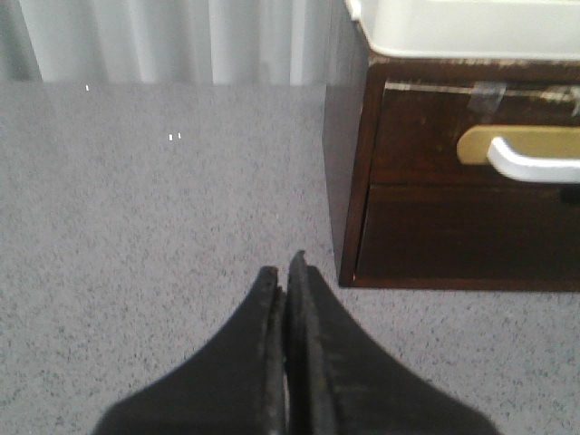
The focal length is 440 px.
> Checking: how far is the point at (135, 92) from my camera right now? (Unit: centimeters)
70.5 centimeters.
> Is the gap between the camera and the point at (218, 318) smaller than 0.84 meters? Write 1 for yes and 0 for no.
1
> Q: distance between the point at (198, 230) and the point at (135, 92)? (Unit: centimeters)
35.7 centimeters.
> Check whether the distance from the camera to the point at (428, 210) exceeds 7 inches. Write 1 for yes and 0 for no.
1
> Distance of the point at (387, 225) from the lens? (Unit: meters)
0.346 meters.
